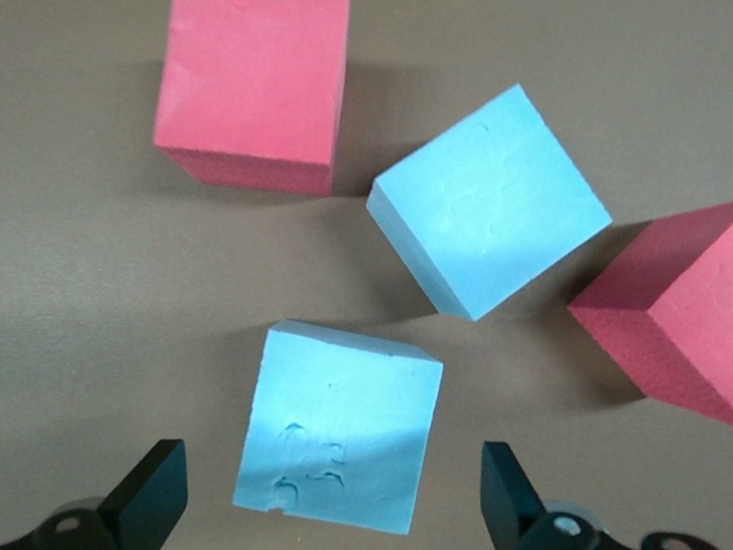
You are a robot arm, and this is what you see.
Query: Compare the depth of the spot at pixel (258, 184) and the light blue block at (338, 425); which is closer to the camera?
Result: The light blue block at (338, 425)
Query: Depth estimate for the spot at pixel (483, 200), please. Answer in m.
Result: About 0.168m
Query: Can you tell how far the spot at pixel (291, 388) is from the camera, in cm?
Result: About 15.8cm
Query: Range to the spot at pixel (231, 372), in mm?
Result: About 221mm
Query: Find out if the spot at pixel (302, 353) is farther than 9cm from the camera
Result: Yep
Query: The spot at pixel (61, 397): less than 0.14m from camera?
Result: Nope
